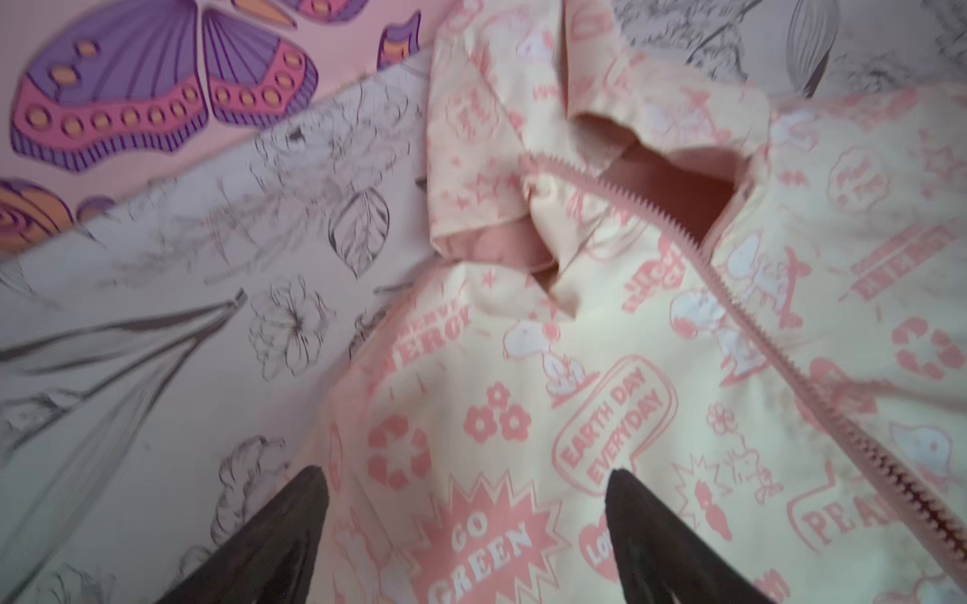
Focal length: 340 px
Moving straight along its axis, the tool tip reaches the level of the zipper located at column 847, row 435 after 0.058 meters.
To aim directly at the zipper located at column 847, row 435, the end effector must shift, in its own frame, down.
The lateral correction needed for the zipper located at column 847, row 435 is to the right.
